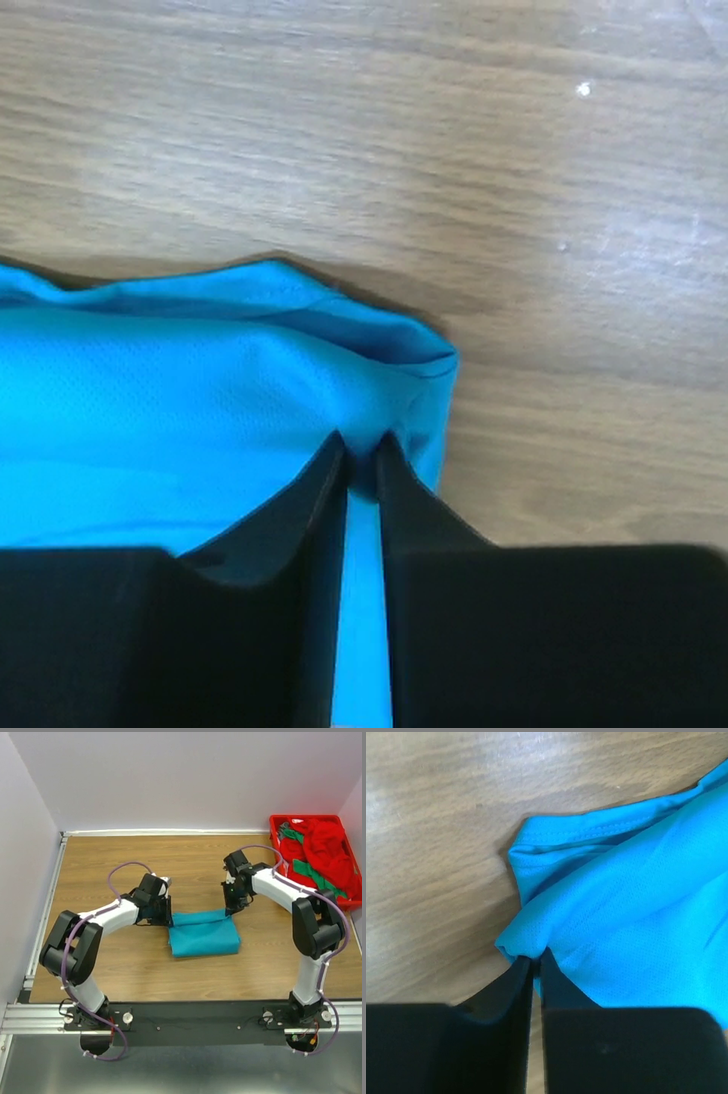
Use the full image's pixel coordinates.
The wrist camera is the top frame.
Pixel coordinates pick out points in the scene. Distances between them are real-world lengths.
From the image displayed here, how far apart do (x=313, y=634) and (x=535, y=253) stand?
0.10 meters

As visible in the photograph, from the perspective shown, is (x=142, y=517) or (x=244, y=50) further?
(x=142, y=517)

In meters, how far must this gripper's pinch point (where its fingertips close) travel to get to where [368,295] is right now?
0.04

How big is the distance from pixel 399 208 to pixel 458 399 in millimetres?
58

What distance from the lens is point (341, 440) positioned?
142 mm

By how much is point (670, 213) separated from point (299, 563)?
0.11 m

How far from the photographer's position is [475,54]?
11.9cm

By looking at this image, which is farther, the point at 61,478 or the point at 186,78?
the point at 61,478

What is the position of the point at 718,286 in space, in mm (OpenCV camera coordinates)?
(83, -18, 136)

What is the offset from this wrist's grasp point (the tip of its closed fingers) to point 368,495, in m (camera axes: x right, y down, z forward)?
(0.002, 0.014, 0.006)

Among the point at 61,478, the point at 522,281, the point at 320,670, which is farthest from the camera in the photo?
the point at 61,478

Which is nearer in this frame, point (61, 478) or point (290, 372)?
point (290, 372)

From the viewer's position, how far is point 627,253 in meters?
0.14

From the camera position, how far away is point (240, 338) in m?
0.15

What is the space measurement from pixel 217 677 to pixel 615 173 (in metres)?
0.12

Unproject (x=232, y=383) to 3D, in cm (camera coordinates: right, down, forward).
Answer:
(-3.3, 0.5, 15.2)

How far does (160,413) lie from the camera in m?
0.16

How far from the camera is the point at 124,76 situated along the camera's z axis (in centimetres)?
13.6

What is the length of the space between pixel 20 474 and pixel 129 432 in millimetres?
56

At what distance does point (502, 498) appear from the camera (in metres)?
0.19

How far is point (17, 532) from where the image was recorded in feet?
0.66

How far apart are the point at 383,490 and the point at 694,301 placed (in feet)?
0.30

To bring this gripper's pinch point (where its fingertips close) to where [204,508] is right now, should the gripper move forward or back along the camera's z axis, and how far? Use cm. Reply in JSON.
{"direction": "forward", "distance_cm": 4.0}

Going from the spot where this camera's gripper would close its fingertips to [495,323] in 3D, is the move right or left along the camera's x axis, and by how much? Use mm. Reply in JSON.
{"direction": "right", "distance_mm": 35}

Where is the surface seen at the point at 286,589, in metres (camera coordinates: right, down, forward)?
(-0.009, 0.025, 0.067)

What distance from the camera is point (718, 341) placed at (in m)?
0.14

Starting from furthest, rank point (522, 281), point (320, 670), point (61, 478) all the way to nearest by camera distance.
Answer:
point (61, 478)
point (522, 281)
point (320, 670)
